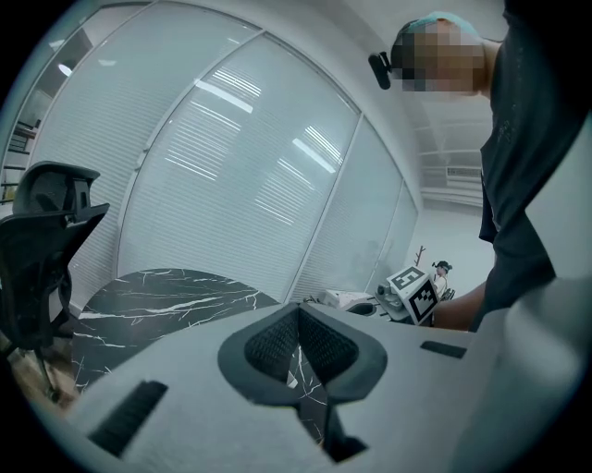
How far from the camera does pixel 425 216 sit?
200.3 centimetres

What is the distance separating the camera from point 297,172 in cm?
82.3

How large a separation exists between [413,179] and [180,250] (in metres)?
2.79

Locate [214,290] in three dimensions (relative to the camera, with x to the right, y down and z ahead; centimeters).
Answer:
(-36.3, 24.7, 54.2)

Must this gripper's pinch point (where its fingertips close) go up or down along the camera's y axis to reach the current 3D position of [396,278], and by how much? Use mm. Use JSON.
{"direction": "down", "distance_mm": 30}

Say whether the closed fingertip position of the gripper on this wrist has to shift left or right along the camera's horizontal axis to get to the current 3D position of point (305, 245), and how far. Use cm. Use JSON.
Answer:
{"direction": "right", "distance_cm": 5.6}

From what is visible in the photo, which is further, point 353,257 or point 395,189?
point 395,189

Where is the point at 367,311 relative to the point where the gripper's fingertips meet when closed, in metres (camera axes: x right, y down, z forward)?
(0.128, 0.094, 0.121)

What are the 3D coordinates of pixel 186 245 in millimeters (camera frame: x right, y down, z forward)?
(-547, 52, 591)

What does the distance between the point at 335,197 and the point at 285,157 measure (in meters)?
0.46

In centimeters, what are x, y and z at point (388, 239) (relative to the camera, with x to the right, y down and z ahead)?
(112.8, 6.1, 154.2)

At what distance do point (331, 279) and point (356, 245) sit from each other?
39.4 cm

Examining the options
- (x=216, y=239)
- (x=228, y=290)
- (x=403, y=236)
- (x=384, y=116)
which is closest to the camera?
(x=228, y=290)

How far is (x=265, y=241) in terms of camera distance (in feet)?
2.65

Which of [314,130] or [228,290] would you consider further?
[314,130]

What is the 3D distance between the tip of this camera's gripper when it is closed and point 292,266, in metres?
0.84

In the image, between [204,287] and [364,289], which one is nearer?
[204,287]

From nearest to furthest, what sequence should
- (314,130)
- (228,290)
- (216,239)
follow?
(228,290)
(216,239)
(314,130)

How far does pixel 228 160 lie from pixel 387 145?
5.258ft

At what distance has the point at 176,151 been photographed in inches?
18.90

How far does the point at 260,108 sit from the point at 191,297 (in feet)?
3.28

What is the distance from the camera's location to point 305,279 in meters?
1.01

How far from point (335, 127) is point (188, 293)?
135.8cm

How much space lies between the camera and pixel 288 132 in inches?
29.15

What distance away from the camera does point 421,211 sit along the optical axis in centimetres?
207.9

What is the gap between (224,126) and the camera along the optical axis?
1.848 feet

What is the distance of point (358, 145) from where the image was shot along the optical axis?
103.8 centimetres
